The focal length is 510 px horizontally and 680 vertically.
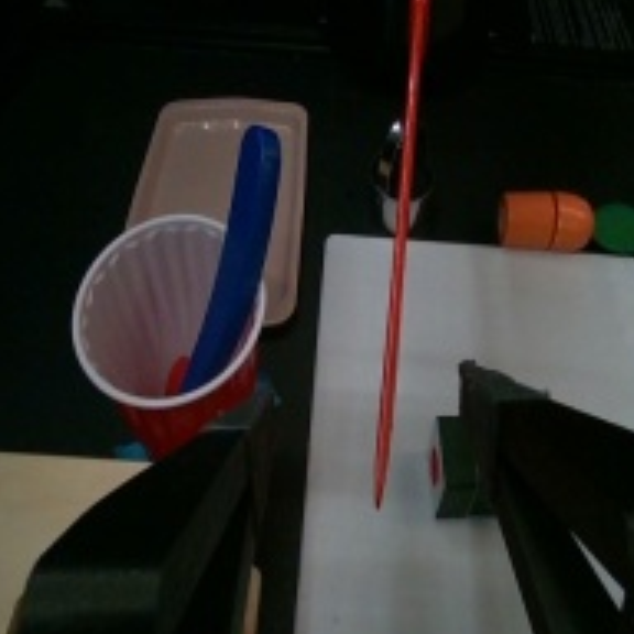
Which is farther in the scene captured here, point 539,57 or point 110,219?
point 539,57

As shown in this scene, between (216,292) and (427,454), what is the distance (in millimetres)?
165

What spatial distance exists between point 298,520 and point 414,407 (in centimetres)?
10.1

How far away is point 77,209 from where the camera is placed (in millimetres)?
471

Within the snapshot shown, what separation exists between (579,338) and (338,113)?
0.939 ft

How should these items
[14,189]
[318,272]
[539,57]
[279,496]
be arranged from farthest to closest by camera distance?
[539,57] > [14,189] > [318,272] > [279,496]

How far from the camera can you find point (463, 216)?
45.0cm

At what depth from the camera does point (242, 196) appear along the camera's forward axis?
27.6cm

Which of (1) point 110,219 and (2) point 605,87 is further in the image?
(2) point 605,87

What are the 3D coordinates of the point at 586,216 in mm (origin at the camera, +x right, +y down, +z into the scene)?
(223, -63, 406)

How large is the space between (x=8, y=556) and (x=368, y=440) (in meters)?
0.212

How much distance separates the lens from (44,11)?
61.1 centimetres

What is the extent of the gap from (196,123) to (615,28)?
0.498 meters

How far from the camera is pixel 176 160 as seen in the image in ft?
1.639

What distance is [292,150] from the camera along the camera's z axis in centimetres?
50.0

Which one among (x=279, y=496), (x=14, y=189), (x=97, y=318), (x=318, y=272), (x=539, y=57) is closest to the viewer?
(x=97, y=318)

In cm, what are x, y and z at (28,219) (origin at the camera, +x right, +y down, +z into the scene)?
(-25.4, -6.4, 46.7)

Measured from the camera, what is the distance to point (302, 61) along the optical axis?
0.571 meters

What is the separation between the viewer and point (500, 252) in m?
0.427

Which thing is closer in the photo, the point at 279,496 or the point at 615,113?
the point at 279,496

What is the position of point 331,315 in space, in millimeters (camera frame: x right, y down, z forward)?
(12, -1, 404)

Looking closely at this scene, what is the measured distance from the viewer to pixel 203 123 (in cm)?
52.5

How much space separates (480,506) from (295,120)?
33.4cm
